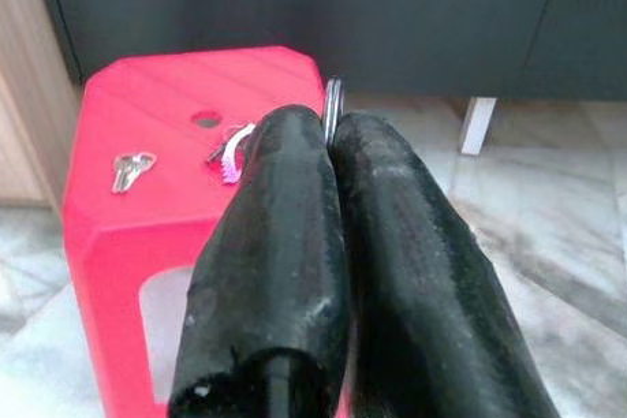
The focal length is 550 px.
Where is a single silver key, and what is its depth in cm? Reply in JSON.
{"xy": [131, 168], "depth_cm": 52.0}
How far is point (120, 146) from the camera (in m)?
0.55
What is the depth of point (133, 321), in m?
0.56
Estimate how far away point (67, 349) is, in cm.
87.1
